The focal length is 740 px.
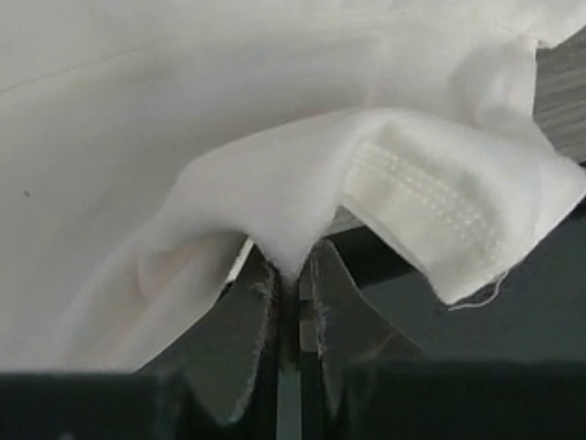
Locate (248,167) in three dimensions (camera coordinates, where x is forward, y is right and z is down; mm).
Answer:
(160, -10, -12)

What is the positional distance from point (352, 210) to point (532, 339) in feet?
0.38

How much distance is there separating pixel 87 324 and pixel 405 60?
10.2 cm

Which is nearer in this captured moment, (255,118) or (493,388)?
(493,388)

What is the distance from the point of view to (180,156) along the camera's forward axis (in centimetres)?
17.6

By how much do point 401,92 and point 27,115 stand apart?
90mm

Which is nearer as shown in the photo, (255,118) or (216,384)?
(216,384)

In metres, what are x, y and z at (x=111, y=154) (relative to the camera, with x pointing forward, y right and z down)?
(0.171, -0.042, -0.015)

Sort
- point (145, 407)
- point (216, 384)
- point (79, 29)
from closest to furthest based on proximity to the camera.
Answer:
point (145, 407) → point (216, 384) → point (79, 29)

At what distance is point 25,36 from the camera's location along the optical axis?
0.15 m

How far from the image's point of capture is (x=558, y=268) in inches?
9.41

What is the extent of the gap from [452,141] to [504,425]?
138 millimetres

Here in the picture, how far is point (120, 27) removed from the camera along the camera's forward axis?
0.16m

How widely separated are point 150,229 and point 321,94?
0.172ft

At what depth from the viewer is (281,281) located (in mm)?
120

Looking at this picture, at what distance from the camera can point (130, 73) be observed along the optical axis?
0.542 feet

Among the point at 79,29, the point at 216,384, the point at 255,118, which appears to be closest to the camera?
the point at 216,384

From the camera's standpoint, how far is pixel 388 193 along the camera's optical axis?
6.54 inches

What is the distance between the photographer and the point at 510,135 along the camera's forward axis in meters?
0.19

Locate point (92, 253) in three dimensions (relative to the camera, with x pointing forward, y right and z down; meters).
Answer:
(0.178, -0.048, 0.008)

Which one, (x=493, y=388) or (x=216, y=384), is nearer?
(x=493, y=388)

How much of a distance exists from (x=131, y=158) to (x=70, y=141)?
1.4 cm

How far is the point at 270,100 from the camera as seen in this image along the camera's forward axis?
6.94 inches
